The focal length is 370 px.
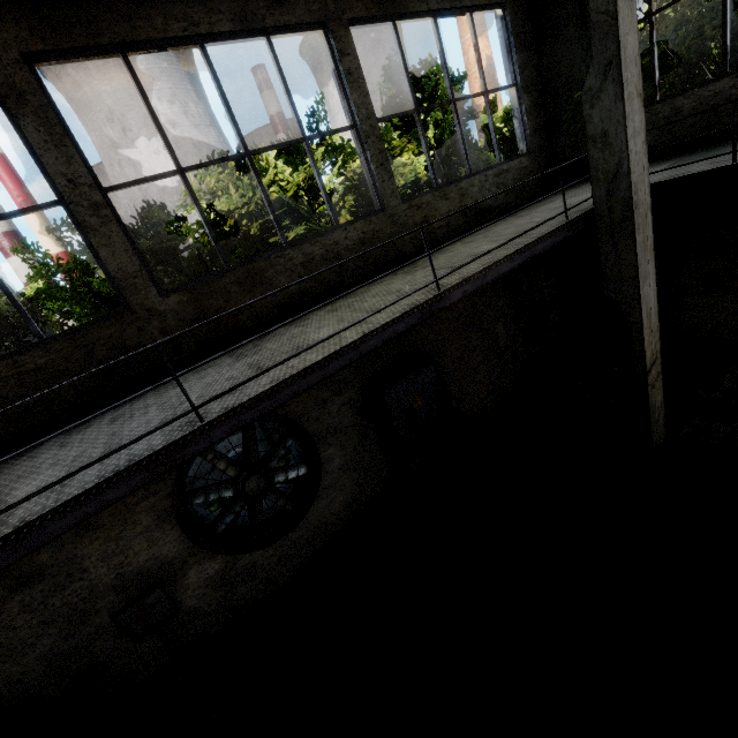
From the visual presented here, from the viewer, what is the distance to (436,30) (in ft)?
20.7

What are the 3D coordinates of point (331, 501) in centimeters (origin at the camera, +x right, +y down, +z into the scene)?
(-65, 230, 642)

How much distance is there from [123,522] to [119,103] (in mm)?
76679

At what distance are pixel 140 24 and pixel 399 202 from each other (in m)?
3.92

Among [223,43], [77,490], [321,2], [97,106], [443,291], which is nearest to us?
[77,490]

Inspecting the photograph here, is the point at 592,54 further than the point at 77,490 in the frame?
Yes

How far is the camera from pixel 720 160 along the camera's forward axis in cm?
482

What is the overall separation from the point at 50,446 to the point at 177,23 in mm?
4993

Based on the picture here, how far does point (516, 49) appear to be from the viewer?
7.23 meters

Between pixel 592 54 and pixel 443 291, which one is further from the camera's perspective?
pixel 592 54

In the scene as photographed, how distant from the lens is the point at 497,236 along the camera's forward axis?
557 cm

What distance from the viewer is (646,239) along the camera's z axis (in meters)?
4.90

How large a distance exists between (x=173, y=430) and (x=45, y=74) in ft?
292

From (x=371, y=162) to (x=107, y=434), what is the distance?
528 centimetres

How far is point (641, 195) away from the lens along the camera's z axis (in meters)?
4.68

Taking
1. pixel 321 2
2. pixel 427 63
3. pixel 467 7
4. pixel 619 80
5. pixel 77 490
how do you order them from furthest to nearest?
pixel 427 63, pixel 467 7, pixel 321 2, pixel 619 80, pixel 77 490

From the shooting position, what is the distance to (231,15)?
4.63 m

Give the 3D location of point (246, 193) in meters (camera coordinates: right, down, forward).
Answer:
(-3.50, -5.02, 10.53)

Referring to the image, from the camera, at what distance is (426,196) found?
259 inches

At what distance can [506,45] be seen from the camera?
23.7ft

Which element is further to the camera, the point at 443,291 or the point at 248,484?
the point at 248,484

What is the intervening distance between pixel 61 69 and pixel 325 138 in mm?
73891

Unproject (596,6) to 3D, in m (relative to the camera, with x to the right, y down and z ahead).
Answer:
(2.47, -3.94, 4.00)
